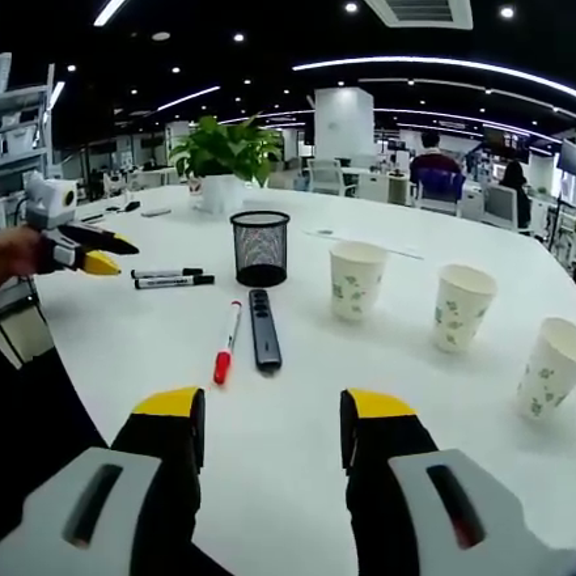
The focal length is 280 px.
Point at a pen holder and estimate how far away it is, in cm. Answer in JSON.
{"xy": [261, 234], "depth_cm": 38.2}
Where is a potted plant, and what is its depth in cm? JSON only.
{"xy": [225, 156], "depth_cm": 79.3}
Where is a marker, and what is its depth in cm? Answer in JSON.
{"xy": [225, 354], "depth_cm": 25.6}
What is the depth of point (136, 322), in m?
0.327
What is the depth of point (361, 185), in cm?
302.2
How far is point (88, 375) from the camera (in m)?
0.232
